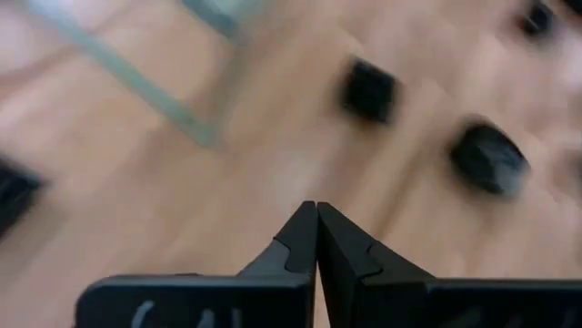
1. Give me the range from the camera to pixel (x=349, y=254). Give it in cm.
6.8
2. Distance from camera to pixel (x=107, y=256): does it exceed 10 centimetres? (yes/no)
yes
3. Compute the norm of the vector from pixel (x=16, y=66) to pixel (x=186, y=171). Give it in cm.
14.7
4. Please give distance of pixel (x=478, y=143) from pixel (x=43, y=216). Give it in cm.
39.2
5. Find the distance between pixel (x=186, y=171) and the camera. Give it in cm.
23.6
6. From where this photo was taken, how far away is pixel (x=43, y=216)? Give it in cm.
19.9
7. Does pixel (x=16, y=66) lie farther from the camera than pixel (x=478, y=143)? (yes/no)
no
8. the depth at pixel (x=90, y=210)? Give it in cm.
20.9
